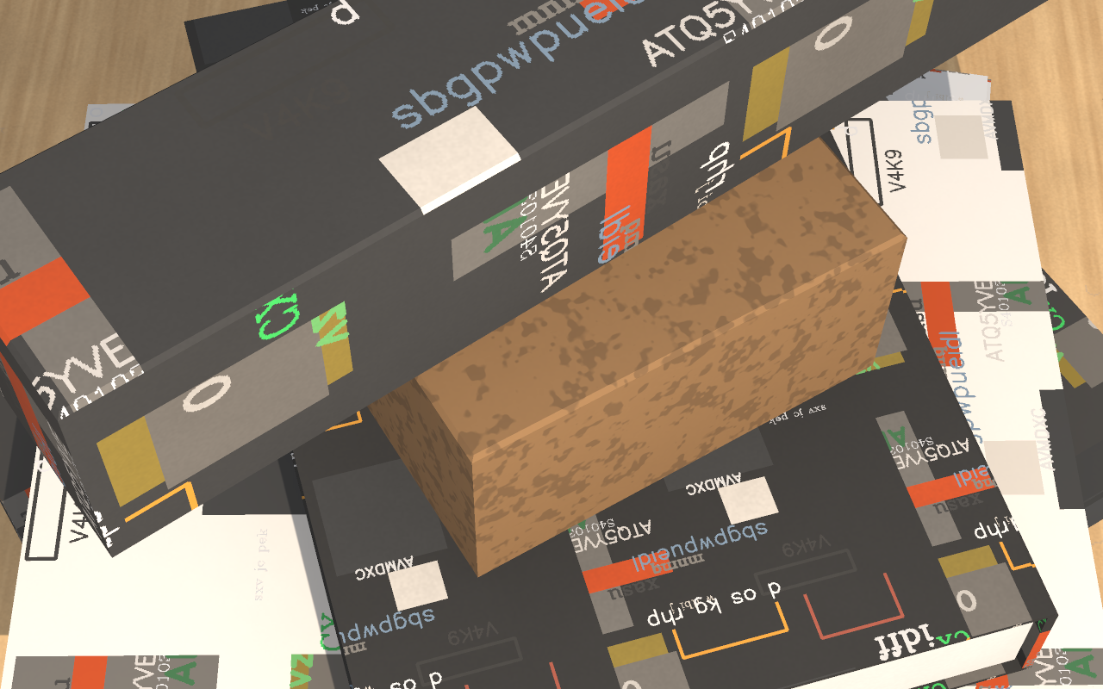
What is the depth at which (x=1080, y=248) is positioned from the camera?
470 millimetres

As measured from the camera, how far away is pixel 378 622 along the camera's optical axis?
1.088 ft

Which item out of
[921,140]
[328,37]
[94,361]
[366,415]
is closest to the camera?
[94,361]

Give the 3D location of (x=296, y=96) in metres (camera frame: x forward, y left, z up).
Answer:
(0.287, 0.037, 0.036)

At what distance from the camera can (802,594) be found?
335 millimetres

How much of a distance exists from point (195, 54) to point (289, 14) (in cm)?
2.1

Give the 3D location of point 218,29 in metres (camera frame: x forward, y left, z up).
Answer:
(0.403, 0.068, 0.064)

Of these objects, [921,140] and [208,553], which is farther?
[921,140]

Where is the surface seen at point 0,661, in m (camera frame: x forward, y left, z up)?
(0.410, 0.115, -0.066)

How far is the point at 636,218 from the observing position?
31.6 centimetres

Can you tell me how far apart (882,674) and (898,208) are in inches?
4.35

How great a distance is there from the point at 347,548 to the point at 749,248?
0.282 ft

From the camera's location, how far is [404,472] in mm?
347

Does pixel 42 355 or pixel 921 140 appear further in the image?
pixel 921 140

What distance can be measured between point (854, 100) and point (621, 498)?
79 mm

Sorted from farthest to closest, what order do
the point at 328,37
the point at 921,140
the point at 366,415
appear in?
the point at 921,140, the point at 366,415, the point at 328,37

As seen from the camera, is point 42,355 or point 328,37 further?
point 328,37

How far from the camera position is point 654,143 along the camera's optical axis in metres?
0.302

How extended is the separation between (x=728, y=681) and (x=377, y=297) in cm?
9.3

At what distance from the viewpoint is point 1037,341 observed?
391mm

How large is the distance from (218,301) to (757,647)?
0.381 feet

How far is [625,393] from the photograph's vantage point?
31.3 centimetres

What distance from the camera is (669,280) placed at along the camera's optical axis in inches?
12.60
